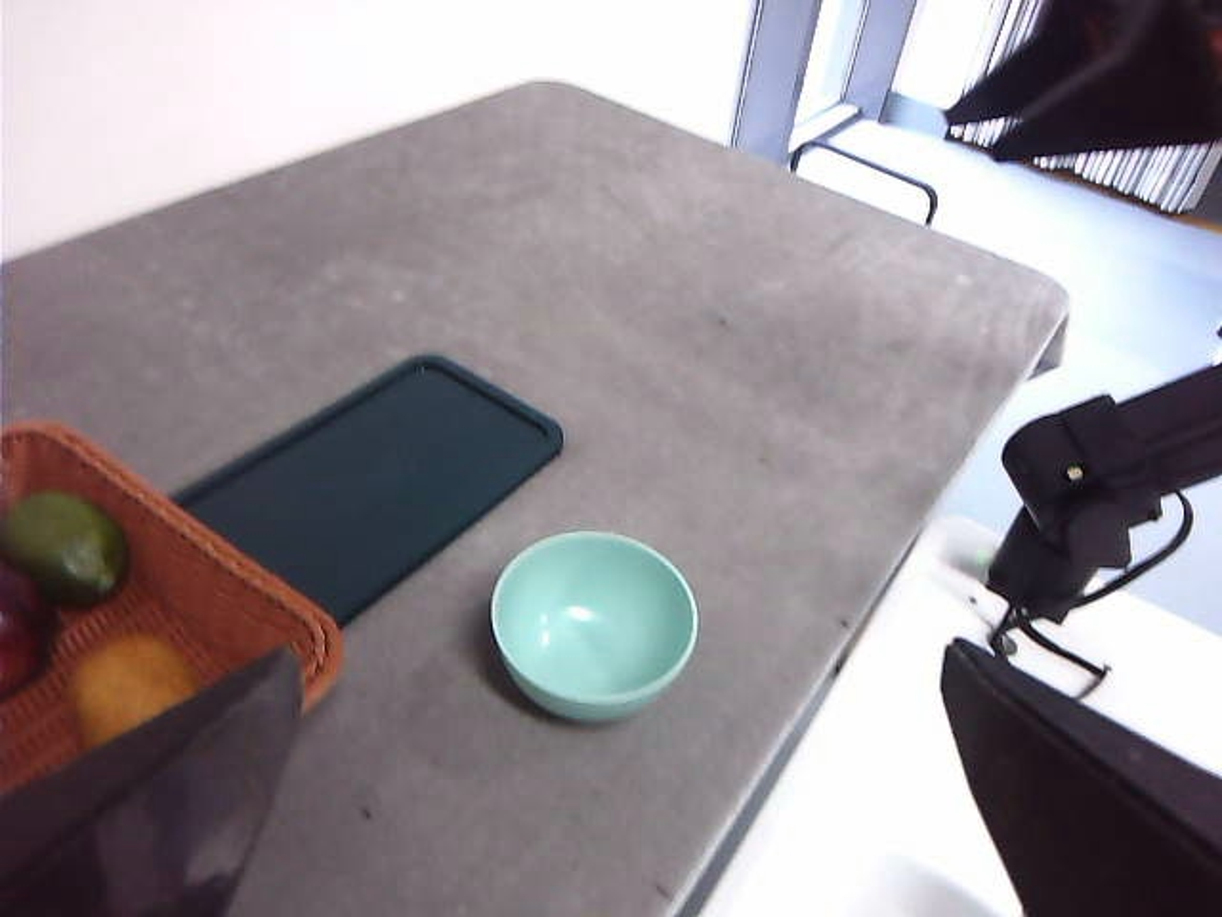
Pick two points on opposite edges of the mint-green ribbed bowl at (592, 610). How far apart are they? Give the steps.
Actual size ≈ 11.9 cm
Edges: (523, 690), (658, 555)
Size in the image = √((658 - 523)² + (690 - 555)²) = 191 px
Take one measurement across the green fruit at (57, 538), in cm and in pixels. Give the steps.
Actual size ≈ 7.4 cm
Edges: (20, 501), (111, 591)
Size in the image = √((111 - 20)² + (591 - 501)²) = 128 px
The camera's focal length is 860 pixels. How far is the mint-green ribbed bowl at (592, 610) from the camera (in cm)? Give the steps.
Depth = focal length × actual size / size in the image = 860 × 11.9 / 191 = 53.6 cm
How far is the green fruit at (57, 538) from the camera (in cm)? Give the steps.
Depth = focal length × actual size / size in the image = 860 × 7.4 / 128 = 49.7 cm
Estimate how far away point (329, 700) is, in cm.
50.3
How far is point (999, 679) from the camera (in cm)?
10.7
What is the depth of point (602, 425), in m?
0.713
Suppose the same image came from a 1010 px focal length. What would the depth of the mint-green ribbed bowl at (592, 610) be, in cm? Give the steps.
Depth = focal length × actual size / size in the image = 1010 × 11.9 / 191 = 62.9 cm
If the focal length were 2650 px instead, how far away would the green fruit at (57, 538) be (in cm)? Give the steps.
Depth = focal length × actual size / size in the image = 2650 × 7.4 / 128 = 153.2 cm
